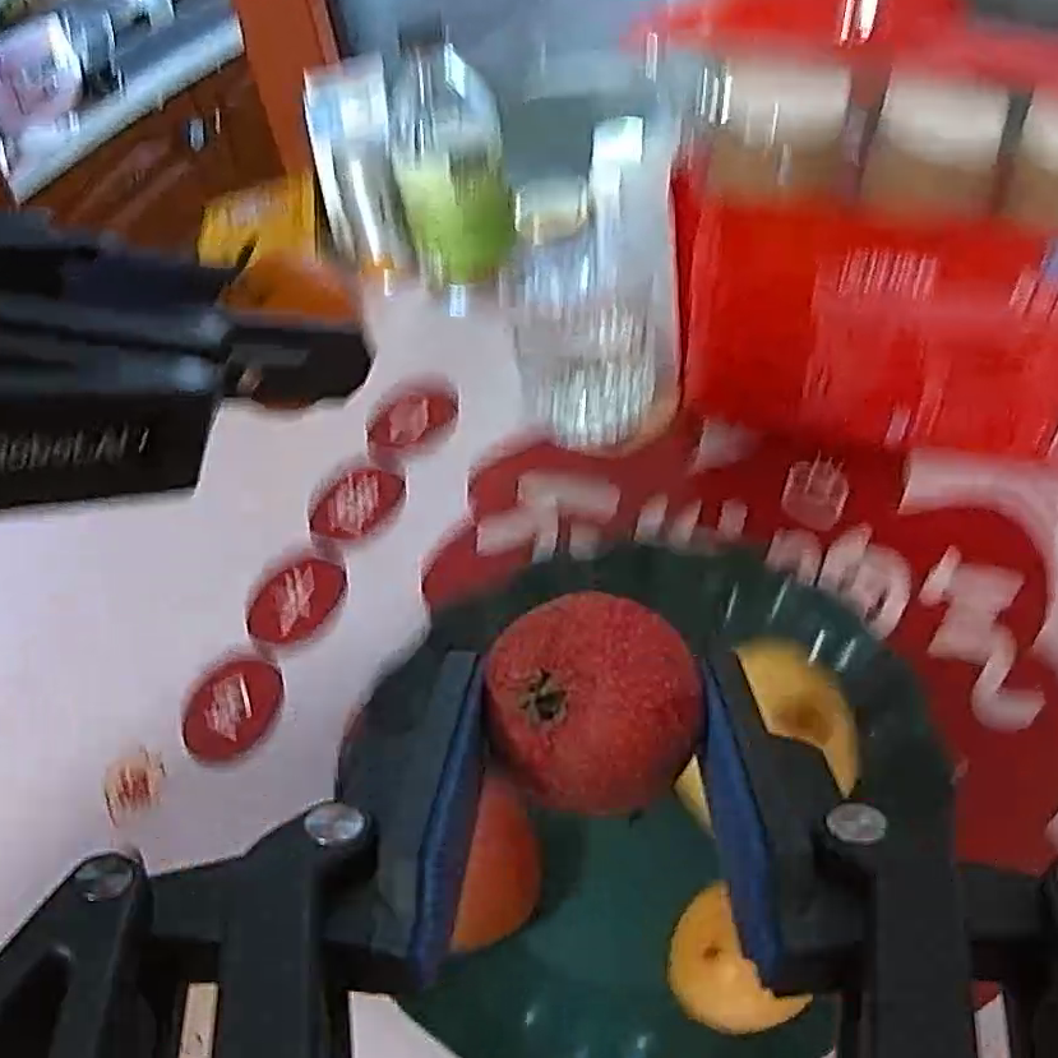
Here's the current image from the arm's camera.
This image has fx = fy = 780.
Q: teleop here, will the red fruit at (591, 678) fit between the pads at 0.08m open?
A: Yes.
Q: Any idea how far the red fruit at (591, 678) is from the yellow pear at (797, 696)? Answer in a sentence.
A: I'd say 0.172m.
